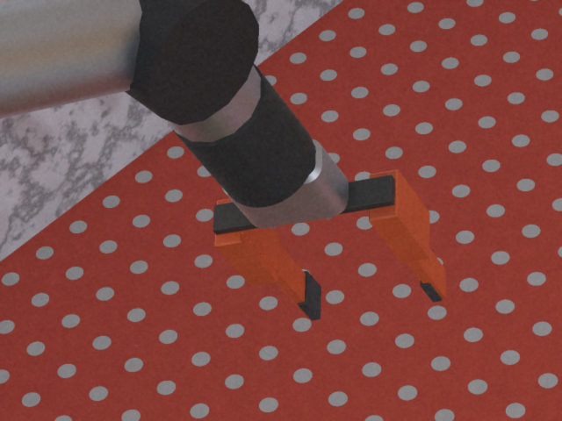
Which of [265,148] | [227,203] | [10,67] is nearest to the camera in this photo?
[10,67]

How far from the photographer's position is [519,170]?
1854 mm

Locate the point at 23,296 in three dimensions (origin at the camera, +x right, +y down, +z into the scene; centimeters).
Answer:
(-19.9, 6.6, 182.5)

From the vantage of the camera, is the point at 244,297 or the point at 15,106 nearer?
the point at 15,106

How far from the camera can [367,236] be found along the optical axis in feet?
5.98

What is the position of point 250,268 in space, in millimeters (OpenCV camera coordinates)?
(-18, 34, 1377)

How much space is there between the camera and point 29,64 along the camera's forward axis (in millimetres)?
1101

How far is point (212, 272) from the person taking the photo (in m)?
1.82

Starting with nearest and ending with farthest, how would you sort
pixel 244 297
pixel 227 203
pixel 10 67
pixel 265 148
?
pixel 10 67
pixel 265 148
pixel 227 203
pixel 244 297

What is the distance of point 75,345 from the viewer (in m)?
1.78

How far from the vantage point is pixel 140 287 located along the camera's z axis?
1.82 m

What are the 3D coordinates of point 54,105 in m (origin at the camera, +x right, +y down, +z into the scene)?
(-0.108, -0.050, 1.134)

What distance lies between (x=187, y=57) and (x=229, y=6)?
32 mm

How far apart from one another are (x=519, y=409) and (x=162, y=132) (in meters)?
0.42

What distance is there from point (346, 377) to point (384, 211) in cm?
42.3

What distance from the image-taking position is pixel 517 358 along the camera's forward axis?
1716 millimetres

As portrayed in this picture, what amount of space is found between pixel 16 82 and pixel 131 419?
2.162ft

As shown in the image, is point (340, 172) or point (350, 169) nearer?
point (340, 172)

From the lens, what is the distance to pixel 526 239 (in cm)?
180.0

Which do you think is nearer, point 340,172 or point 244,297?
point 340,172

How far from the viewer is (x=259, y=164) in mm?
1250

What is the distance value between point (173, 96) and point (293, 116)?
0.423ft

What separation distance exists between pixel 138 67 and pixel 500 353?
645 mm
